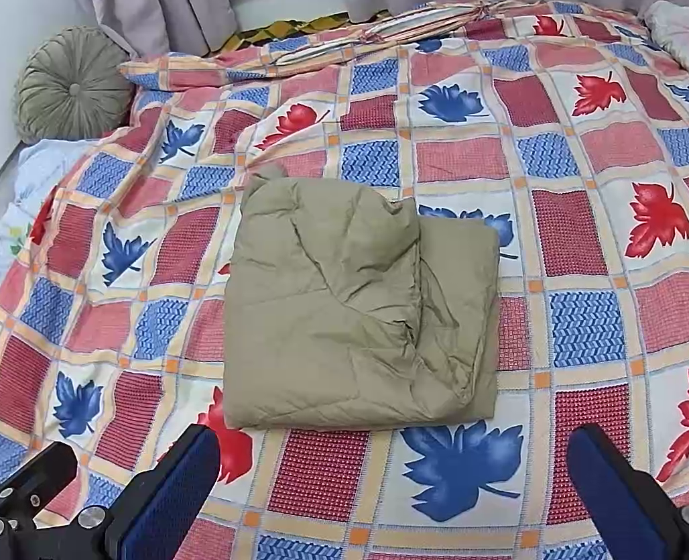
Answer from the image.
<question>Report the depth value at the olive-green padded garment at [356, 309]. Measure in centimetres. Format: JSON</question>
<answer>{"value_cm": 40.0}</answer>
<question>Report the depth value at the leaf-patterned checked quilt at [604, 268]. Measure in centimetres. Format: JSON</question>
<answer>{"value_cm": 46.9}</answer>
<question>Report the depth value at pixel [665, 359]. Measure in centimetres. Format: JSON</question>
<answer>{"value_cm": 36.7}</answer>
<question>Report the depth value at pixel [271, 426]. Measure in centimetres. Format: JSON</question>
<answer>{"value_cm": 41.3}</answer>
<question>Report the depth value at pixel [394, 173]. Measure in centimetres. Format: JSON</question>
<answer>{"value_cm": 64.0}</answer>
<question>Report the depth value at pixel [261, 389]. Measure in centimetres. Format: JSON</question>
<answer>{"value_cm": 38.5}</answer>
